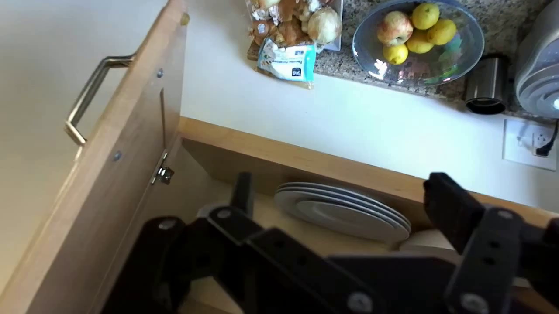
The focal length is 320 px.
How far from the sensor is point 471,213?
12.6 cm

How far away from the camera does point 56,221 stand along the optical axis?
202 millimetres

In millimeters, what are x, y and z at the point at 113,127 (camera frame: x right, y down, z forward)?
(-119, -21, 226)

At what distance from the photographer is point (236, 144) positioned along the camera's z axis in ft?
1.87

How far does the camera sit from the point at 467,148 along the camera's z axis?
86.3 centimetres

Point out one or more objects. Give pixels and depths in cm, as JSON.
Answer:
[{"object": "bar handle", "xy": [88, 92], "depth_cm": 24.9}]

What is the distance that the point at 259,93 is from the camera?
976mm

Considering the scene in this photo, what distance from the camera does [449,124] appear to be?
890mm

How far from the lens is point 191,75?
3.350ft

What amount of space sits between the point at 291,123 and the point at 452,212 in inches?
31.87

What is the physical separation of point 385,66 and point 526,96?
32.4 cm

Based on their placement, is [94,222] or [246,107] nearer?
[94,222]

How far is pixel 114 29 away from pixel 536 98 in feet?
4.12

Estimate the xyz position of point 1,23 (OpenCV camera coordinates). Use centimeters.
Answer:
(-101.7, -49.0, 116.7)

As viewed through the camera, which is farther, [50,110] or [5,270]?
[50,110]

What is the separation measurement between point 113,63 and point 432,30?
751 millimetres

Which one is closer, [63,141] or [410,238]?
[410,238]

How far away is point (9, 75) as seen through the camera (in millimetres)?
1081
